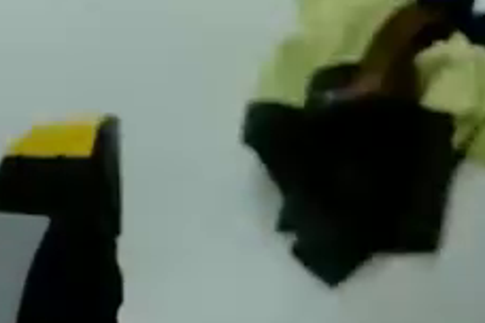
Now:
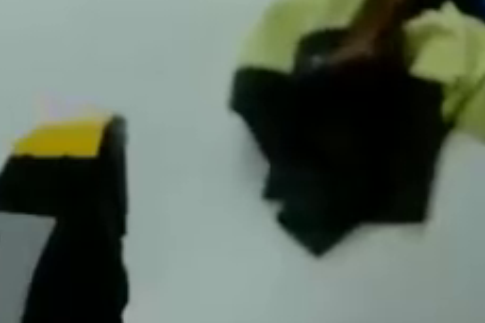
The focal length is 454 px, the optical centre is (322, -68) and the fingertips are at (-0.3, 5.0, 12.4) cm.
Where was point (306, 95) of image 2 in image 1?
[319, 130]
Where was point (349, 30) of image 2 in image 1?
[361, 65]
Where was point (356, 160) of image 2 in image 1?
[369, 193]
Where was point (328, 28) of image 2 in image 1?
[340, 63]
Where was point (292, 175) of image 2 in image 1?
[306, 209]
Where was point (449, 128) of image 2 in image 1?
[460, 159]
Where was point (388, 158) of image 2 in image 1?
[400, 191]
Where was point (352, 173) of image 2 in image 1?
[365, 206]
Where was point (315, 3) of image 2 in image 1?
[327, 38]
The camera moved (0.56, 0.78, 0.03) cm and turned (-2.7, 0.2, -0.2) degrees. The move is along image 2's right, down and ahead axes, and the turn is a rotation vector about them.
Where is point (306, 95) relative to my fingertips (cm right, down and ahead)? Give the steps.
In image 1: (319, 130)
Lens distortion: noticeable, but triangulation still works here
With the camera's turn undone = (319, 130) rotated by (2.7, -0.2, 0.2) degrees = (317, 105)
Shift in x = 317 − 306 = 11 px
Pixels from centre = 317 − 322 = -5 px
Depth = (focal length × move right − pixels from centre × move ahead) / shift = (454 × 0.56 − (-5) × 0.03) / 11 = (254.24 − (-0.15)) / 11 = 254.39 / 11 = 23.1 cm
Right of the camera ≈ -0.9 cm
Down from the camera ≈ 8.7 cm
From the fingertips = (right, down, depth) − fingertips = (-0.9, 8.7, 23.1) − (-0.3, 5.0, 12.4) = (-0.6, 3.7, 10.7) cm
Is that point where the fingertips would close? no
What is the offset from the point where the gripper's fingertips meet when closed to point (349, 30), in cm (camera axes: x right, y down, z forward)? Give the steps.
In image 1: (361, 65)
Lens distortion: too large to triangulate
Depth ≈ 25.0 cm
Right of the camera = (x − centre x) × depth / focal length = (349 − 322) × 25.0 / 454 = 1.5 cm
Down from the camera = (y − centre y) × depth / focal length = (30 − (-68)) × 25.0 / 454 = 5.4 cm
From the fingertips = (right, down, depth) − fingertips = (1.5, 5.4, 25.0) − (-0.3, 5.0, 12.4) = (1.8, 0.4, 12.6) cm
Is that point where the fingertips would close? no
